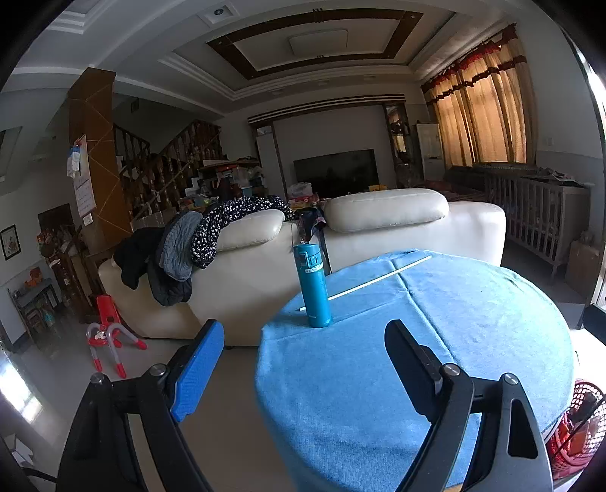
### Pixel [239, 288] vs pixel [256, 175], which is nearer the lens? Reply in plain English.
The nearer one is pixel [239, 288].

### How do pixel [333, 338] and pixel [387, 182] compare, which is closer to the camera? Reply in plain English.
Pixel [333, 338] is closest.

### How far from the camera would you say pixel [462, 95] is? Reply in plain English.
Around 2.31 meters.

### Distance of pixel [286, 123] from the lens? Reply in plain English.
That's 4.34 meters.

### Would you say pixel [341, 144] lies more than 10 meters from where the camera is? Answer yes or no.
No.

